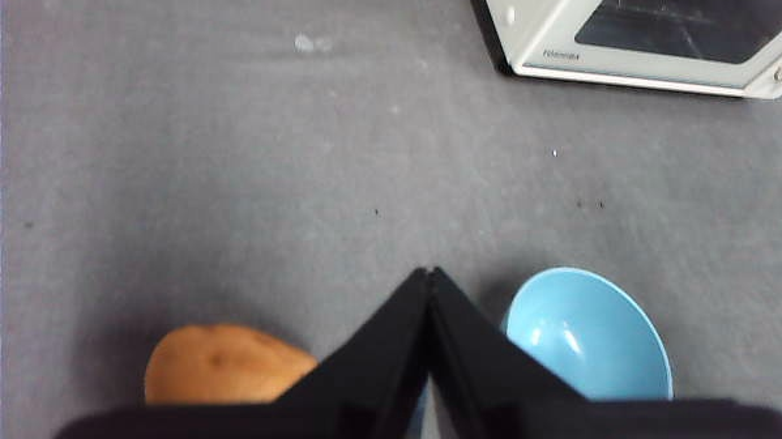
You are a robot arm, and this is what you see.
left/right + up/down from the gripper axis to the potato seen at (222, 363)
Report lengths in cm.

Go 10.2 centimeters to the left and 12.2 centimeters down.

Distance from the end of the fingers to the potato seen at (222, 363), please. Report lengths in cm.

21.0 centimeters, roughly.

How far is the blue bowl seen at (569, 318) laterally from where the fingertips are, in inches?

Maybe 4.0 inches to the right.

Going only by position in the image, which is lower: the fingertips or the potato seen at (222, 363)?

The potato seen at (222, 363) is lower in the image.

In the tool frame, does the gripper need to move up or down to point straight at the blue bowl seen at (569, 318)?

Shift down.

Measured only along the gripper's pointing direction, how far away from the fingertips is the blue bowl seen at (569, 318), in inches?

About 10.3 inches.

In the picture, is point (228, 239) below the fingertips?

No.

